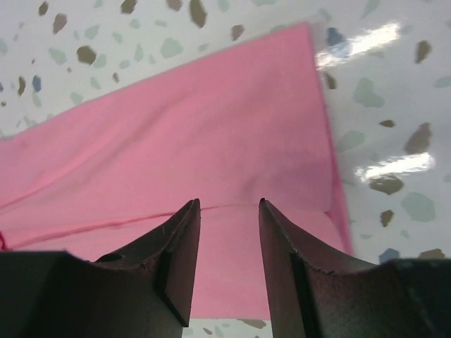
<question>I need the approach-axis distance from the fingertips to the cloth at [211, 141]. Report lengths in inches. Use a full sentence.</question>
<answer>In the gripper's forward direction, the gap from the tips to the cloth at [211, 141] measures 3.3 inches.</answer>
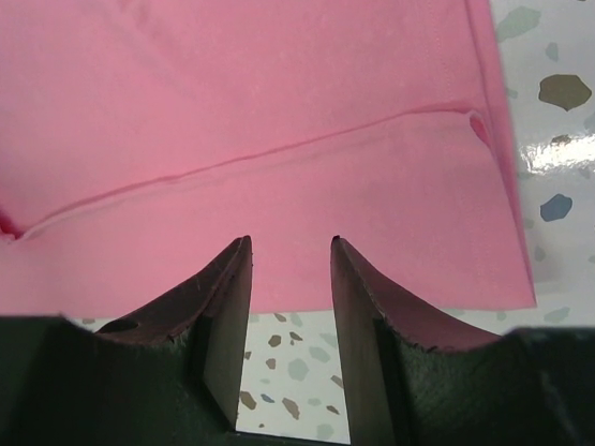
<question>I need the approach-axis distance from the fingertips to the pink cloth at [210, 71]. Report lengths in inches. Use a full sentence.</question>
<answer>In the gripper's forward direction, the gap from the tips to the pink cloth at [210, 71] measures 5.7 inches.</answer>
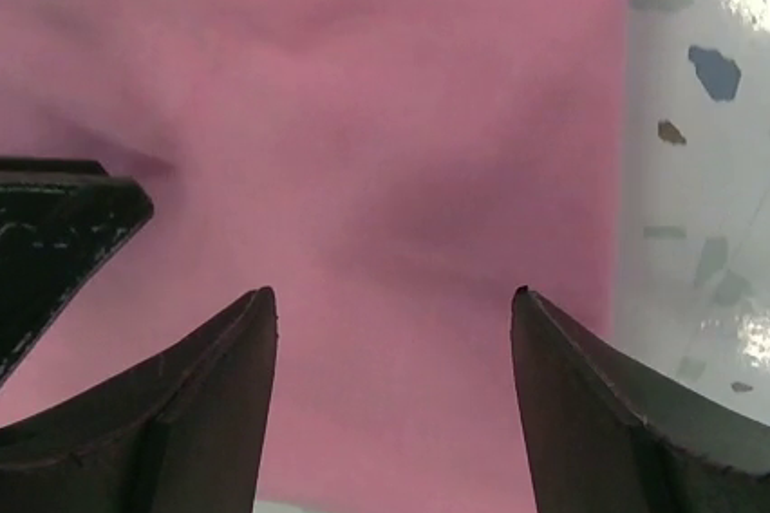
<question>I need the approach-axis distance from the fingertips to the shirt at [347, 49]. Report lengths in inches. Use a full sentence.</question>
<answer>In the gripper's forward direction, the gap from the tips to the shirt at [347, 49] measures 2.9 inches.</answer>
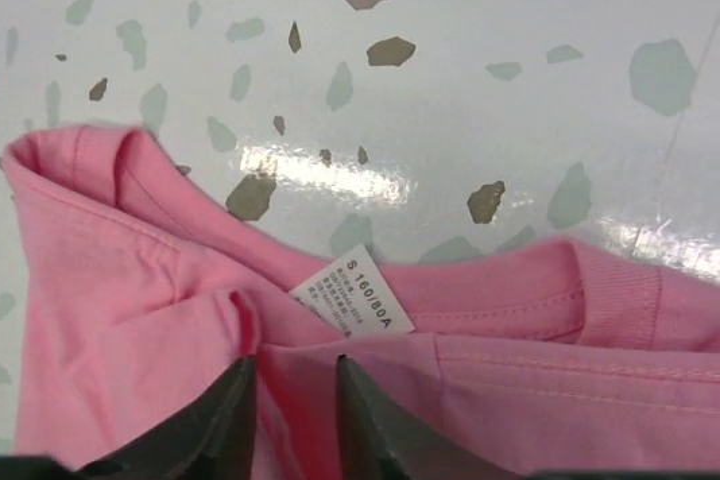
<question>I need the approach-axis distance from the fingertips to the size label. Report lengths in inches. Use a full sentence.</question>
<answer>In the gripper's forward direction, the gap from the tips to the size label measures 1.0 inches.</answer>
